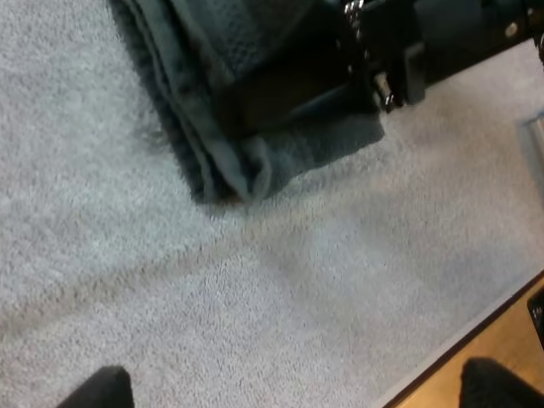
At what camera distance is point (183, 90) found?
0.327 metres

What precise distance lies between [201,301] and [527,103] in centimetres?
40.3

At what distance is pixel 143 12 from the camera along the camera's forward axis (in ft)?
1.064

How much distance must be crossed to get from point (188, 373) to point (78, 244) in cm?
8.6

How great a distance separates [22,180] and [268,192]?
0.129 meters

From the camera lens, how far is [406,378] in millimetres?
402

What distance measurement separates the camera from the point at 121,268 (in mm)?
297

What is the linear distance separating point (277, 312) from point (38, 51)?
0.613 ft

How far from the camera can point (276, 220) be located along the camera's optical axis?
0.364 meters

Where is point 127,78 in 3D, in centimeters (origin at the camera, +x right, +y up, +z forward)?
(-7.7, 6.6, 32.4)

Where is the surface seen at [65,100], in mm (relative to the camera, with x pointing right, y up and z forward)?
(-101, 51, 300)

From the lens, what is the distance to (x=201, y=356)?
0.313 meters

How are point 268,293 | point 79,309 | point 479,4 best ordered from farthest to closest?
1. point 268,293
2. point 79,309
3. point 479,4

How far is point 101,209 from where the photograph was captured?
0.979ft

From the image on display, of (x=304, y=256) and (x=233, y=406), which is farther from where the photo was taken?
(x=304, y=256)

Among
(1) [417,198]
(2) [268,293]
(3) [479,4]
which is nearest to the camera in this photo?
(3) [479,4]

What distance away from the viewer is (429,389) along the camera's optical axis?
41.1cm

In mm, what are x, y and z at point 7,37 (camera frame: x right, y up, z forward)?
(-125, 79, 290)

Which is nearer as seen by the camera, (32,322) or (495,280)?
(32,322)

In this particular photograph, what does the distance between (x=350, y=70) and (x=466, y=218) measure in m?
0.262

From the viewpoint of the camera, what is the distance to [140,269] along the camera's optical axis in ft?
0.995

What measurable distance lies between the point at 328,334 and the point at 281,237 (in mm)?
67

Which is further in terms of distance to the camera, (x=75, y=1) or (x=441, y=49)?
(x=75, y=1)
